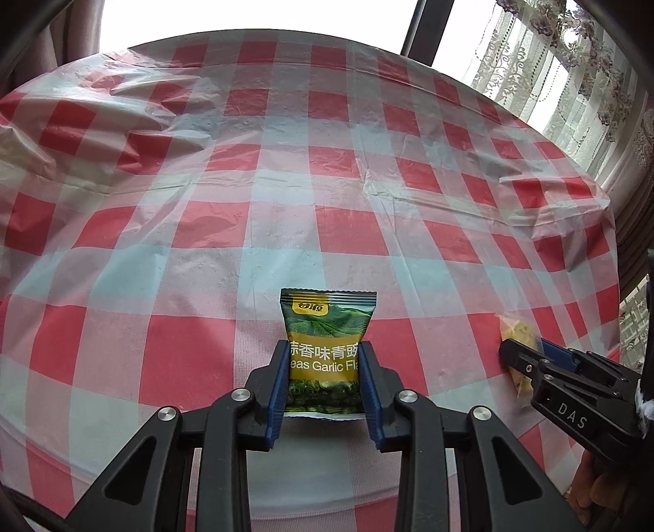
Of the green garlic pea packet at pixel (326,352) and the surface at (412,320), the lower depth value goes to the green garlic pea packet at pixel (326,352).
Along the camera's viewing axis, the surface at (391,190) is 256 mm out.
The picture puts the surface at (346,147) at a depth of 277 mm.
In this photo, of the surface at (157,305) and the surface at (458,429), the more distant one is the surface at (157,305).
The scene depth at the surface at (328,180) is 243 mm.
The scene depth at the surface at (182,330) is 129 mm.
